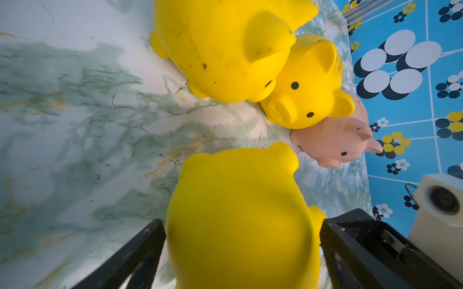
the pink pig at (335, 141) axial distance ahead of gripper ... 13.5 cm
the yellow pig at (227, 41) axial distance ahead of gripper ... 5.7 cm
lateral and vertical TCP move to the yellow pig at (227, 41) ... left: 0.8 cm, up: 9.2 cm
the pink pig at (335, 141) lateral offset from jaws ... right: 13.3 cm
